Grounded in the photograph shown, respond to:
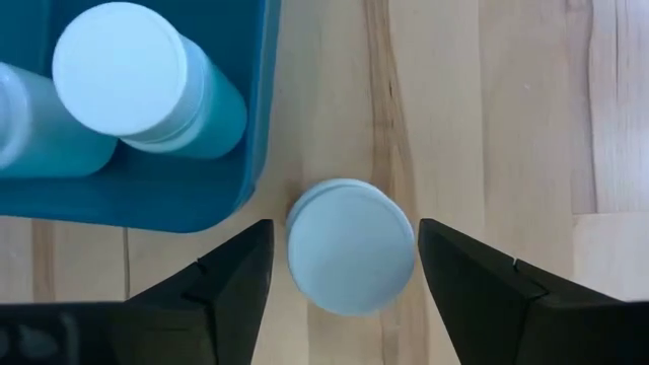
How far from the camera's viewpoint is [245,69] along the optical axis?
15.9 cm

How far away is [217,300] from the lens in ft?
0.205

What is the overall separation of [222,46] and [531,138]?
15.9 centimetres

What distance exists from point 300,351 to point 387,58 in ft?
0.492

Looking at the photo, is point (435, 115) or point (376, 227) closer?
point (376, 227)

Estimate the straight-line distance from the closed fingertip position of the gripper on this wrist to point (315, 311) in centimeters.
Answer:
7.0

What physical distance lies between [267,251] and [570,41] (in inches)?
7.11

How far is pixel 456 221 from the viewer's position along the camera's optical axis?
0.163m

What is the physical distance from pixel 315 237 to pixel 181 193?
9.2 cm

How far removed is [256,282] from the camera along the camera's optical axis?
8.5cm

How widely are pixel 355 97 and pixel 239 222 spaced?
0.271 feet

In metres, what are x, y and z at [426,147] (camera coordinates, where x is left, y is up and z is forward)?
(-0.051, 0.016, 0.162)

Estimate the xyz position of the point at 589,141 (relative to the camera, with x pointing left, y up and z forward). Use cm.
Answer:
(-13.5, 2.0, 16.4)

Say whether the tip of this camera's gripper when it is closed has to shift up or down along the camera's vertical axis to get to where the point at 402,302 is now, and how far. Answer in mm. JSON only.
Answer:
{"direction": "down", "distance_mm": 42}

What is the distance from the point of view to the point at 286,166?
16.0cm

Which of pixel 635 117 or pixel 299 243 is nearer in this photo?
pixel 299 243

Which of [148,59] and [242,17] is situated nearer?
[148,59]

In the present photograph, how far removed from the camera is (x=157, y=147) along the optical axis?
104 mm

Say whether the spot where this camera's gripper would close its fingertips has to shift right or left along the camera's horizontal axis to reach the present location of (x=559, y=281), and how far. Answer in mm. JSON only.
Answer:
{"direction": "right", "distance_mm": 36}

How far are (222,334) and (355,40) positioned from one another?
143 mm

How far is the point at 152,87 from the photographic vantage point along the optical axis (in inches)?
3.48

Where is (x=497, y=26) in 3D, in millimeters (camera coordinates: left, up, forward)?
(-87, 77, 163)

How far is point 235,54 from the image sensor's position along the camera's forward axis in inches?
6.28

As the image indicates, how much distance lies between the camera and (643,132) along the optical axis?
0.541 ft

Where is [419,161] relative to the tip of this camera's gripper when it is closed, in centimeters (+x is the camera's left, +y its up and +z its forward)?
(-3.7, 2.8, 5.3)
